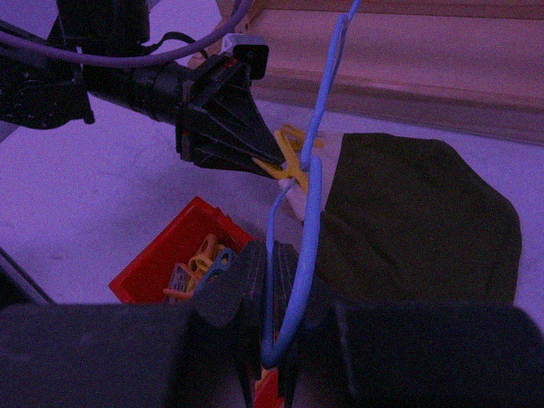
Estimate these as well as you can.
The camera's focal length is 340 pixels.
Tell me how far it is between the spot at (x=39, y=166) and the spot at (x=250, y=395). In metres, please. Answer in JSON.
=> {"value_m": 0.607}
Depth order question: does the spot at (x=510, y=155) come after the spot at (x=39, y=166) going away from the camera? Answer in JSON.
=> {"value": false}
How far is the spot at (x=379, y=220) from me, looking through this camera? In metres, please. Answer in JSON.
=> {"value_m": 0.344}
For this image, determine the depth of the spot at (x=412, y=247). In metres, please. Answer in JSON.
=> {"value_m": 0.325}
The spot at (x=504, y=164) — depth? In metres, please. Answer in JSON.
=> {"value_m": 0.364}
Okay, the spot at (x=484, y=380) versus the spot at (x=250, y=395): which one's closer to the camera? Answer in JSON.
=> {"value": "spot at (x=484, y=380)"}
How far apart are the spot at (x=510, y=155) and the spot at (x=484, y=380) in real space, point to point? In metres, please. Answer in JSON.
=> {"value_m": 0.425}
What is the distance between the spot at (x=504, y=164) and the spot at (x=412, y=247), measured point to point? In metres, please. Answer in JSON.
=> {"value_m": 0.151}
